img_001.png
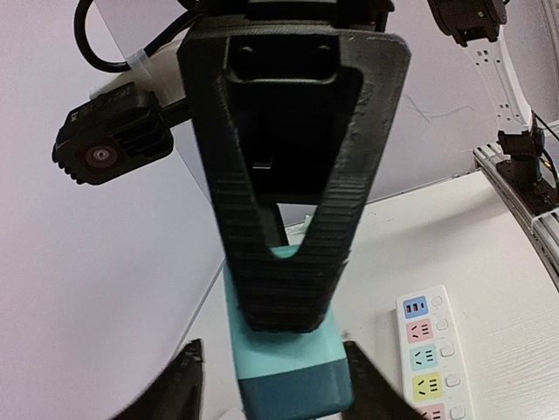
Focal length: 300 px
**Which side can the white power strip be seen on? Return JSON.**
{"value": "right"}

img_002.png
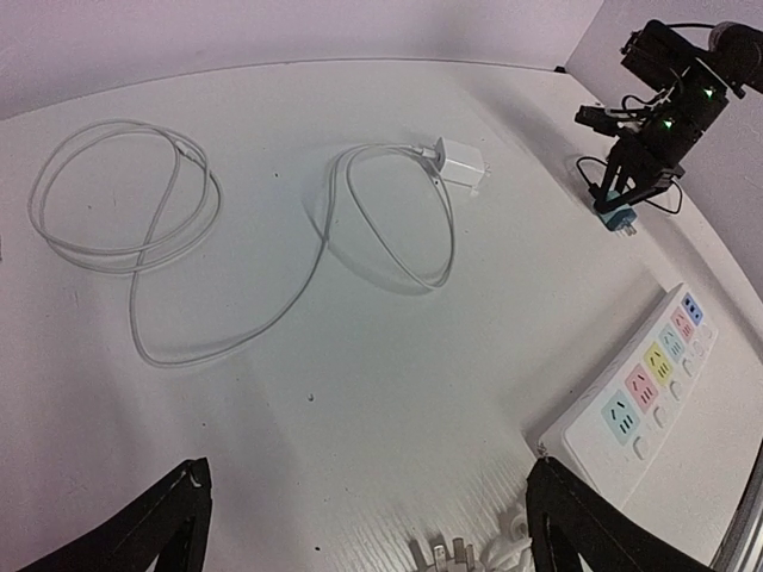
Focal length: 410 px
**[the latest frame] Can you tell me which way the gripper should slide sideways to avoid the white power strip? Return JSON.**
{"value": "left"}

